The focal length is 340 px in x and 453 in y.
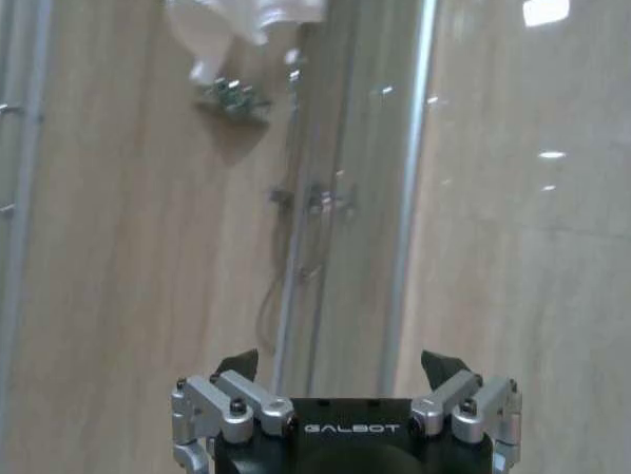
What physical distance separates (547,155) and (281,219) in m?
0.63

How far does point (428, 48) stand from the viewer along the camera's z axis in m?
0.89

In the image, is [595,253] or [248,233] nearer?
[595,253]

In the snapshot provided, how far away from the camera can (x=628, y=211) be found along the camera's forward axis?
0.68m

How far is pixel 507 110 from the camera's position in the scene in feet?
2.62

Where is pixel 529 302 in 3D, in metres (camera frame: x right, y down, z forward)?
(0.475, 0.109, 0.744)

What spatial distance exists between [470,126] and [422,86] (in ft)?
0.47

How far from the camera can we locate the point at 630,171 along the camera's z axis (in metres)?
0.68

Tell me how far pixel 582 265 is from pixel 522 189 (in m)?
0.17

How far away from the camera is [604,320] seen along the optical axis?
2.239ft

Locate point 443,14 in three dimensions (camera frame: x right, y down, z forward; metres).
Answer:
(0.334, -0.434, 0.891)

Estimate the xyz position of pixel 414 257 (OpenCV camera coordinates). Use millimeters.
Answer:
(253, 38, 869)

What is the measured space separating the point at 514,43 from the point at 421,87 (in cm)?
22.0

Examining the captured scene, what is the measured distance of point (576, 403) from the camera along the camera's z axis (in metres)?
0.69

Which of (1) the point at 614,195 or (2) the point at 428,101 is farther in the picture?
(2) the point at 428,101

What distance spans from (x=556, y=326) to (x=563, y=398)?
11.3cm

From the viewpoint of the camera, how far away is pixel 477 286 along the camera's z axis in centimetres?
79.7

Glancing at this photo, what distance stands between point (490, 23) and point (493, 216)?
0.36 meters

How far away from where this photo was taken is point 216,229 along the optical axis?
93.0 centimetres

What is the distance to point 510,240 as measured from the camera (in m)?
0.77
